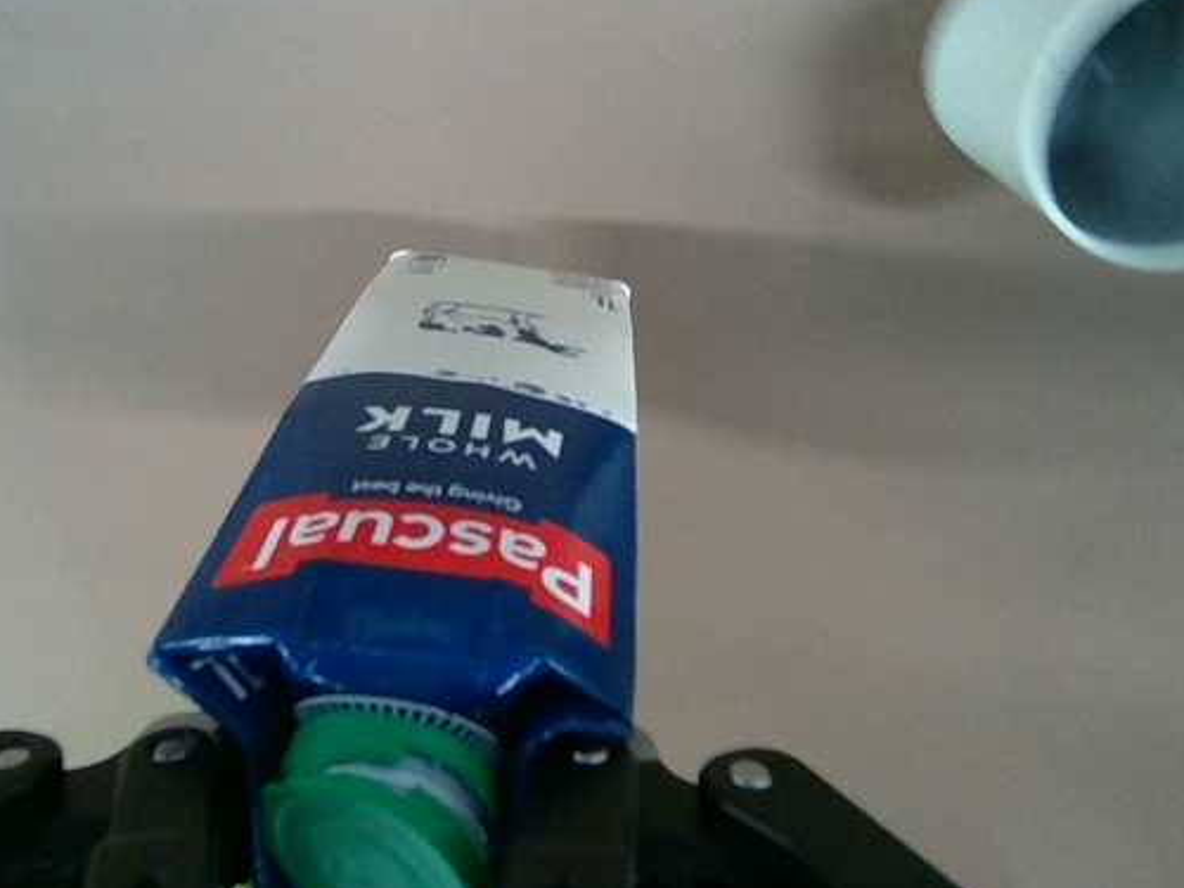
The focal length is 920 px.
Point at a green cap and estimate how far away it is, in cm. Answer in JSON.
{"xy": [382, 796], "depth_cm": 10.4}
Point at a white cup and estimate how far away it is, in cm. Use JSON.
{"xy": [1076, 105], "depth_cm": 31.4}
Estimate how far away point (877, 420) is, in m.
0.378
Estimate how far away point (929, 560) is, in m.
0.405
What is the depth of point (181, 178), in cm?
37.1
